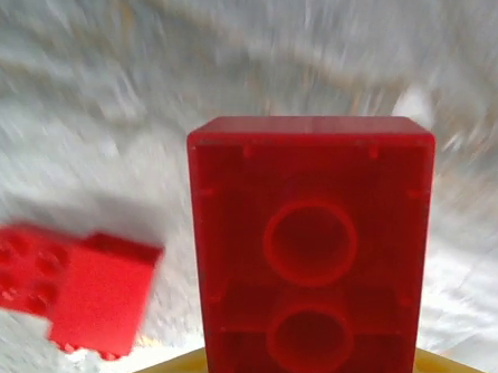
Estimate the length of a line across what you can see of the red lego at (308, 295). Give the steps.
Actual size ~ 3.0 cm
Endpoints: (201, 295), (419, 295)
Size in pixels = 419 - 201 = 218 px
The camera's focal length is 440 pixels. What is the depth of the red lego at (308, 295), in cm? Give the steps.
Distance from the camera = focal length * actual size / size in pixels = 440 * 3.0 / 218 = 6.1 cm
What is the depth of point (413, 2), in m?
0.20
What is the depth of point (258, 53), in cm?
19.4
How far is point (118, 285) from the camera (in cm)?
16.5
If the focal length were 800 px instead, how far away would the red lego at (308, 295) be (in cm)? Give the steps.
Distance from the camera = focal length * actual size / size in pixels = 800 * 3.0 / 218 = 11.0 cm
